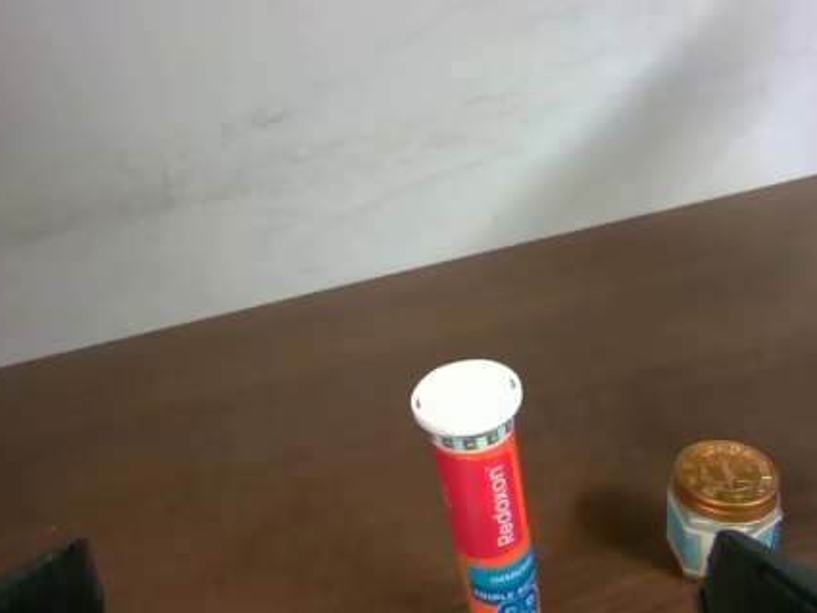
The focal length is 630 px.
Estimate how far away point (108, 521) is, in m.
0.39
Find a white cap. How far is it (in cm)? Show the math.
Position in the image: (468, 394)
Edges: (412, 397), (521, 397)
Size in pixels = 521 - 412 = 109 px
True size ≈ 3.2 cm
Distance from the camera = focal length · true size / size in pixels = 630 · 3.2 / 109 = 18.5 cm
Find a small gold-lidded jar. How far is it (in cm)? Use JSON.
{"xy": [723, 496], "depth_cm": 24.0}
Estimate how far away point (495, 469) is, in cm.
18.2
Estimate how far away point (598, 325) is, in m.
0.47
